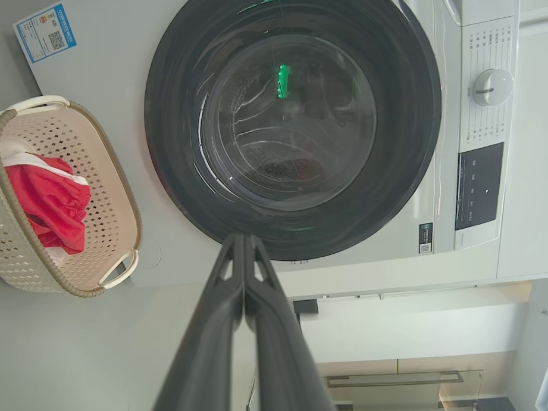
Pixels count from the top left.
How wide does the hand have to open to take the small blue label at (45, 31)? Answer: About 2.6 inches
